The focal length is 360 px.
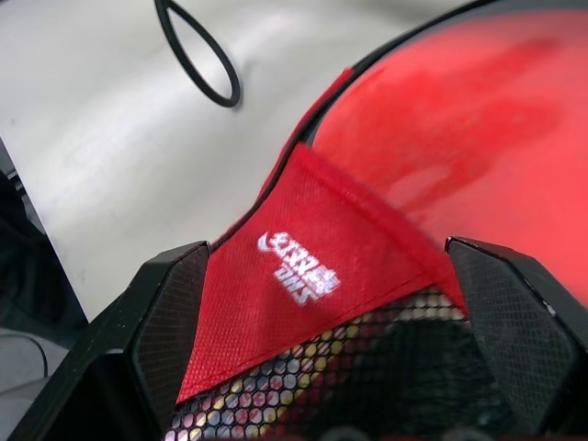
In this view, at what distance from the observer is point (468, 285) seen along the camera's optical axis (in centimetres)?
9.4

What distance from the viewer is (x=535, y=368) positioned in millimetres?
67

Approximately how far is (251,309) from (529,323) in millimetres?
84

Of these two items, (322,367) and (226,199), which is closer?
(322,367)

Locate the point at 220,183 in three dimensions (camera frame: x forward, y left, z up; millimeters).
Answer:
(195, 37, 20)

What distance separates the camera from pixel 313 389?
0.110 meters

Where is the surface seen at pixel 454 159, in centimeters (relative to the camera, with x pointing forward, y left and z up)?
(13.8, -6.3, 2.3)

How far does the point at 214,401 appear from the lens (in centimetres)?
11.5

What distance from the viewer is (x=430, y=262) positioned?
11.7cm

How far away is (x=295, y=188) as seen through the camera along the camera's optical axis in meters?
0.150

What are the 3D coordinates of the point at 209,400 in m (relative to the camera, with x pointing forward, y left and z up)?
(0.115, 0.025, -0.058)

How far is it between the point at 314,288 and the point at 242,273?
0.095ft

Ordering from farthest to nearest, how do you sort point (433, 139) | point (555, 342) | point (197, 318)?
point (433, 139) → point (197, 318) → point (555, 342)

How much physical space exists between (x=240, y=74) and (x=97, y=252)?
0.459 feet

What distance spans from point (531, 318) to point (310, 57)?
204 millimetres

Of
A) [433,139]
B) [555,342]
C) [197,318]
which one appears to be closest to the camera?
[555,342]

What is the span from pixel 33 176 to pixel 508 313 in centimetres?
27.6

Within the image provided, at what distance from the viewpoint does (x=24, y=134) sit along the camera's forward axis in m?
0.268

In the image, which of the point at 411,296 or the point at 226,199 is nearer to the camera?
the point at 411,296

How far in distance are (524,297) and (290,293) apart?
0.237ft

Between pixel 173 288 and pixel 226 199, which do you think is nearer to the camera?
pixel 173 288

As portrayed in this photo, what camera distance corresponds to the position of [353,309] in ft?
0.386

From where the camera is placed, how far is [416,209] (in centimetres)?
13.1
